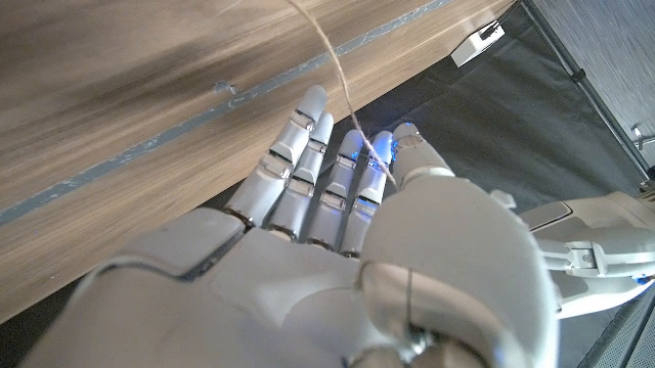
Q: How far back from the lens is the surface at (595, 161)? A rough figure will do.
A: 71 centimetres
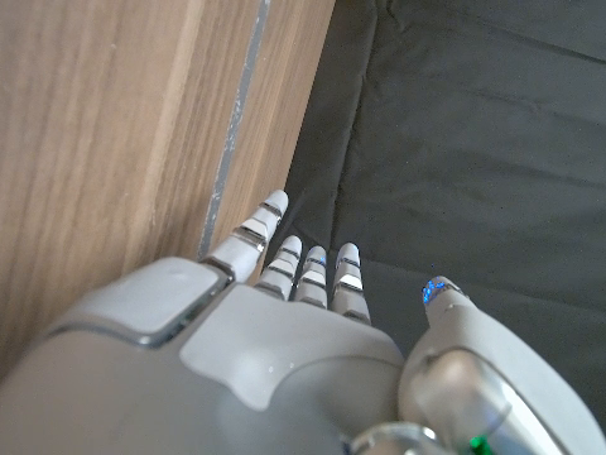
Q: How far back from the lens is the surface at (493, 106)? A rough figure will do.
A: 44 centimetres
